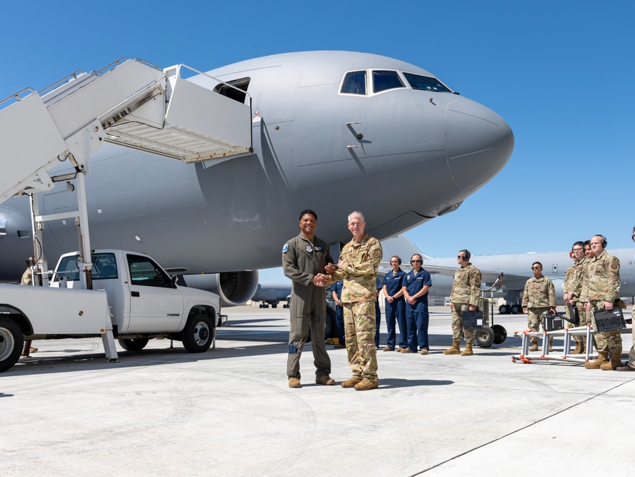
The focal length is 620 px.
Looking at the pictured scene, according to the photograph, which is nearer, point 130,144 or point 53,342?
point 130,144

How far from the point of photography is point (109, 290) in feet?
30.2

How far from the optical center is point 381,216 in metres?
10.4

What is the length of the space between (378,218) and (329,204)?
34.0 inches

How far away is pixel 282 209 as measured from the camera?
10.7m

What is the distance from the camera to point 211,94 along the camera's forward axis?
1006 centimetres

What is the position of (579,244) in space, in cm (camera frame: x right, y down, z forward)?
(427, 10, 1008)

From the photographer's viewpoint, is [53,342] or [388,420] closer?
[388,420]

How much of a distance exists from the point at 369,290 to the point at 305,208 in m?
4.62

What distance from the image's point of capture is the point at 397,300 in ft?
36.5

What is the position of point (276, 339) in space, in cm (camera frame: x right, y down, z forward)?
(-95, 232, 1430)

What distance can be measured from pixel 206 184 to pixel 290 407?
679 cm

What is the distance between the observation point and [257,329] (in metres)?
20.6

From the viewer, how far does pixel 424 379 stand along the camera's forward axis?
6.75 m

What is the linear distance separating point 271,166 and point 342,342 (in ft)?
11.4

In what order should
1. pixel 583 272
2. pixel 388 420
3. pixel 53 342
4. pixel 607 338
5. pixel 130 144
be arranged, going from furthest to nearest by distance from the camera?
1. pixel 53 342
2. pixel 130 144
3. pixel 583 272
4. pixel 607 338
5. pixel 388 420

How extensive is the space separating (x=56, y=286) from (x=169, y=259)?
323 cm

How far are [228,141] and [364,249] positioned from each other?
485cm

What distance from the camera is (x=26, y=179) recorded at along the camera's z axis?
8444 millimetres

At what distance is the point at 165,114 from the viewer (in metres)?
9.69

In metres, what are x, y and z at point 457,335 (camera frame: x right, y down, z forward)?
(2.27, 1.56, 10.04)

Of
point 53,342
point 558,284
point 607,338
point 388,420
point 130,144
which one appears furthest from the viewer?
point 558,284
